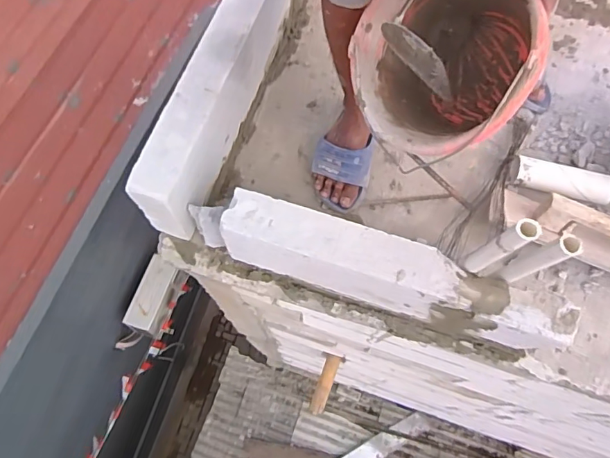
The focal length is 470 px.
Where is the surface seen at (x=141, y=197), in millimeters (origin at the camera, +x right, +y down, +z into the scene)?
(-258, -50, 750)

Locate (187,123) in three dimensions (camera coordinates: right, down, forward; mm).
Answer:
(-192, -172, 774)

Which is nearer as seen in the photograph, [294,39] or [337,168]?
[337,168]

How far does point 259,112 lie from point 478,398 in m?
1.235

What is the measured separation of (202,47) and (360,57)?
1.067 ft

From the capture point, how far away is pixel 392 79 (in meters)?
0.702

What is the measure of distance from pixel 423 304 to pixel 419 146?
0.278 metres

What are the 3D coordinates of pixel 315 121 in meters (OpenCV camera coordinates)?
(0.022, -0.231, 1.024)

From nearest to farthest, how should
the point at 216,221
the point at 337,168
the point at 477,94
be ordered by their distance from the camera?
1. the point at 477,94
2. the point at 216,221
3. the point at 337,168

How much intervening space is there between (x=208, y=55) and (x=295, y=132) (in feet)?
0.843

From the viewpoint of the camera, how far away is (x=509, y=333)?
0.722 m

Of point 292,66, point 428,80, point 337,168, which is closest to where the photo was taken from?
point 428,80

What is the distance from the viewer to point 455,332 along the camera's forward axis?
2.855 ft

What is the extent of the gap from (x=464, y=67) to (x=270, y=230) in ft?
1.259

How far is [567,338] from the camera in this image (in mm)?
701

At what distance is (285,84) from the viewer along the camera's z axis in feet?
3.466

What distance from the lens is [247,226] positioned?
2.397 ft

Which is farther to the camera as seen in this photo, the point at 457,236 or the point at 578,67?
the point at 578,67

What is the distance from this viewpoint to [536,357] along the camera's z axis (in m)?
0.881

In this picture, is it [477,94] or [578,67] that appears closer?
[477,94]

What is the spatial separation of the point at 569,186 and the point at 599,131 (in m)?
0.217

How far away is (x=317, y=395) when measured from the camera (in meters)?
2.038

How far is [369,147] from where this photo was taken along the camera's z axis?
0.971 metres
